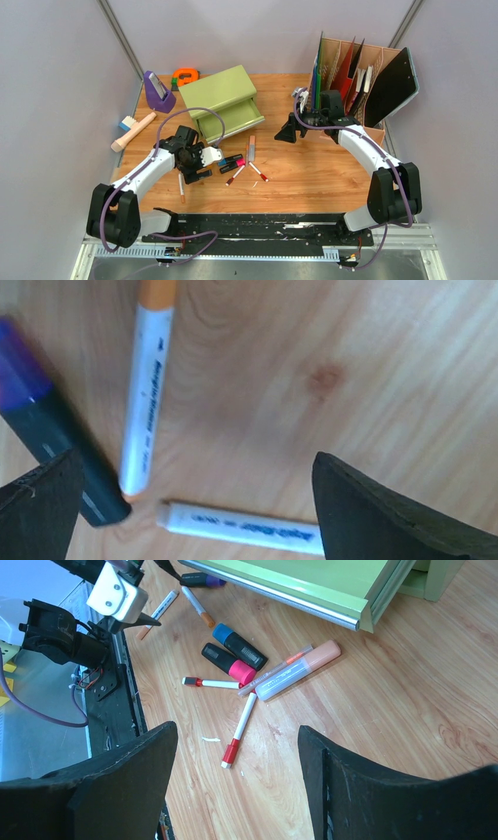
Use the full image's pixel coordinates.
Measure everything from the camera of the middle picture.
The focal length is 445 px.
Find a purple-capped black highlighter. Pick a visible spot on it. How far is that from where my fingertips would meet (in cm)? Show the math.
Where the fingertips would meet: pixel (197, 459), depth ≈ 14.9 cm
Purple-capped black highlighter: pixel (28, 403), depth ≈ 17.4 cm
Forward = object depth - fingertip depth = 17.4 - 14.9 = 2.5 cm
Right of the fingertips ≈ -6.7 cm
Down from the fingertips ≈ -1.9 cm
Total distance = √(forward² + right² + down²) = √(2.5² + (-6.7)² + (-1.9)²) = 7.4 cm
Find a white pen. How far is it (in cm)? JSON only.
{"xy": [241, 527], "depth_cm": 20.4}
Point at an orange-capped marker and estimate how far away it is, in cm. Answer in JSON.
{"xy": [152, 352], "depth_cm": 16.1}
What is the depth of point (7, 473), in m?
0.218
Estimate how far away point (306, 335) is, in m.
0.160
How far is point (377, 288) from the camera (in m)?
0.148
